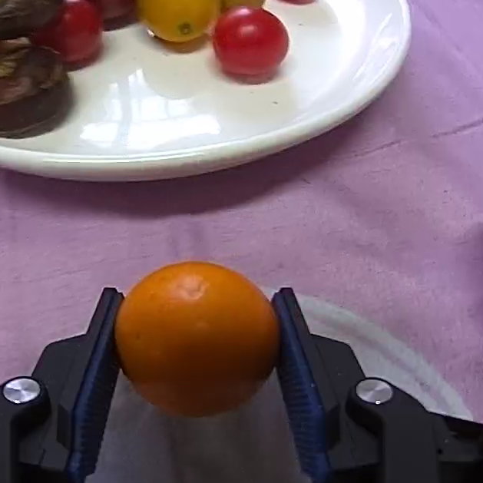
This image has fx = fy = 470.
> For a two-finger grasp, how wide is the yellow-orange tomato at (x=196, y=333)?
I'd say 3.6 centimeters.
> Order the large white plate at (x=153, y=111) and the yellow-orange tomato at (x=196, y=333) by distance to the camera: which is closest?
It's the yellow-orange tomato.
